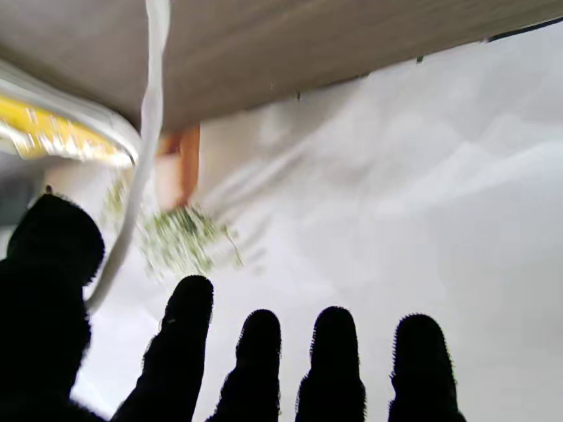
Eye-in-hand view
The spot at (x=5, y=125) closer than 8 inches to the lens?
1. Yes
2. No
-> 2
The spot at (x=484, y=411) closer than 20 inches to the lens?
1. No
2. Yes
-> 2
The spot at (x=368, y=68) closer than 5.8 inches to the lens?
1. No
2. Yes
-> 1
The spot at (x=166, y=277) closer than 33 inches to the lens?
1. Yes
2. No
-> 1
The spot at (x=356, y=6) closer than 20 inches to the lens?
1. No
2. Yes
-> 2
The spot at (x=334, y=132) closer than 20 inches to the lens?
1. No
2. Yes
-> 2
